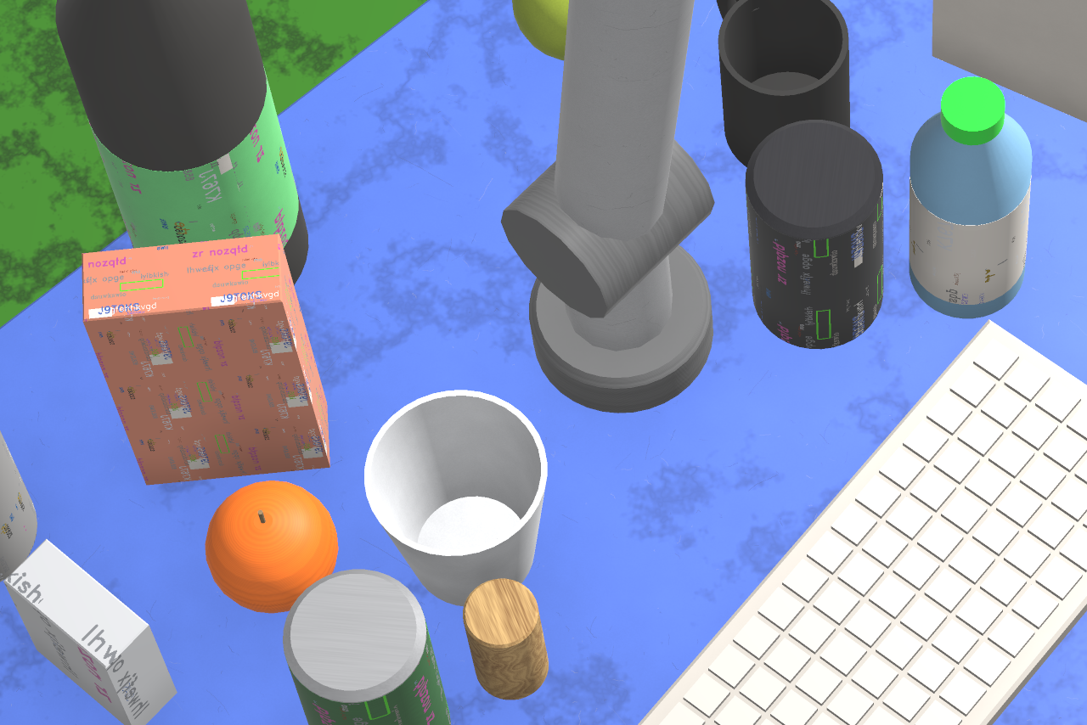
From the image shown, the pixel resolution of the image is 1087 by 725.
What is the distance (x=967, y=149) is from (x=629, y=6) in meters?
0.300

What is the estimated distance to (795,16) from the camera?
2003 millimetres

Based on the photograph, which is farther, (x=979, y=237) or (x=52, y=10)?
(x=52, y=10)

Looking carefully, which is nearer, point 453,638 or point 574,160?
point 574,160

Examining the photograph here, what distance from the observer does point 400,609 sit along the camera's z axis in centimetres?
180.0

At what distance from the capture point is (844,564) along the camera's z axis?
1911 millimetres

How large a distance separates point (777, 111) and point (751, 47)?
0.214 ft

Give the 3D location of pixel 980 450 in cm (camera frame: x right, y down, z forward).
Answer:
(21.4, 4.3, 193.0)

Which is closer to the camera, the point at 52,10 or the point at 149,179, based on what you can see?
the point at 149,179

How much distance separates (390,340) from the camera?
78.84 inches

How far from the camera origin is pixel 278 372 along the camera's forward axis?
1877 millimetres

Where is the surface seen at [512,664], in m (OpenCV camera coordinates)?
(-0.015, 0.143, 1.867)

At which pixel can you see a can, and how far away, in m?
(815,233), 1.875 m

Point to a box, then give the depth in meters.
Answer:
(207,358), 1.860 meters

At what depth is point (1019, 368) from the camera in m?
1.949

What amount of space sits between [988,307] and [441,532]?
296 mm

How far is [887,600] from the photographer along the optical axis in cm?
189.7

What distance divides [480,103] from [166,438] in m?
0.265

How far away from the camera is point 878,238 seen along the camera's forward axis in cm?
191.5
